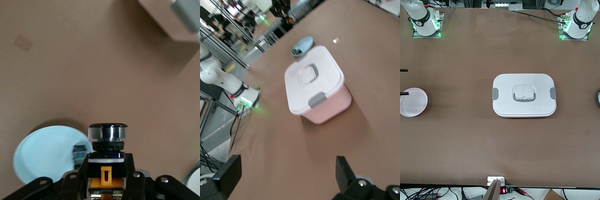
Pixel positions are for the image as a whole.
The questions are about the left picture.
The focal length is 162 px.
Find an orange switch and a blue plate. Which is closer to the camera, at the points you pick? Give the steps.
Orange switch: at (106, 177), depth ≈ 12.7 cm
Blue plate: at (43, 150), depth ≈ 39.9 cm
Compare the depths: 12.7 < 39.9
Closer: orange switch
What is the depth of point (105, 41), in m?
0.375
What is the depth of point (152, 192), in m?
0.105
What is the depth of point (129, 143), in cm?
47.1
